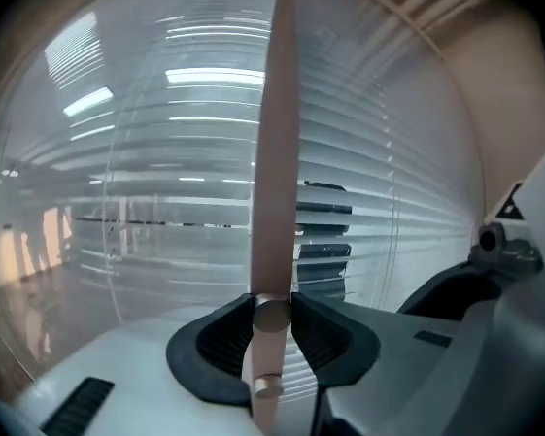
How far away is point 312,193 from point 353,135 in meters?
0.09

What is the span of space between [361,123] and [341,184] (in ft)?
0.31

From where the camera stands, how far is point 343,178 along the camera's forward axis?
0.15m

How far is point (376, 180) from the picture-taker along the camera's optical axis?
6.19 inches

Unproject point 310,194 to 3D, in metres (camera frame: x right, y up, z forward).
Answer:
(0.040, 0.025, 0.150)

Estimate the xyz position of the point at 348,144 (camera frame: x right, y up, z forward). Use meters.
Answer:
(0.087, 0.085, 0.149)

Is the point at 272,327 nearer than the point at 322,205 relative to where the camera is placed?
Yes

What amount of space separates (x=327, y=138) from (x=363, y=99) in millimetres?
121

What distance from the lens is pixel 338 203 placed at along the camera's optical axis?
0.15 m

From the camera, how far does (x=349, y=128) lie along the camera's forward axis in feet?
0.49

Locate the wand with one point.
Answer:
(272, 267)

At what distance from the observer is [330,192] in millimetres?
149

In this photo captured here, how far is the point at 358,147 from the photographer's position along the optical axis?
151 millimetres

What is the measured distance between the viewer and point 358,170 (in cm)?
15.2

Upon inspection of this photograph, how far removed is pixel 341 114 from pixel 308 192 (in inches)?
4.21

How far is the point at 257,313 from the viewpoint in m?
0.09
